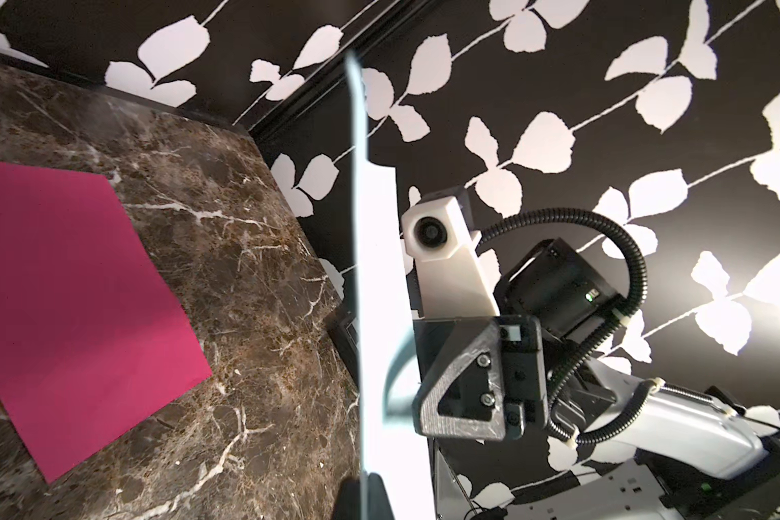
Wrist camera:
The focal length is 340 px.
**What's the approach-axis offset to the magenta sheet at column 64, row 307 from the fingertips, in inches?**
6.2 in

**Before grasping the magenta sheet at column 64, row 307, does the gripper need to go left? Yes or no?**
Yes

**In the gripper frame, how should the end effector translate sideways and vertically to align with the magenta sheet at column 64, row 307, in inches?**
8.4 in left / 1.3 in down

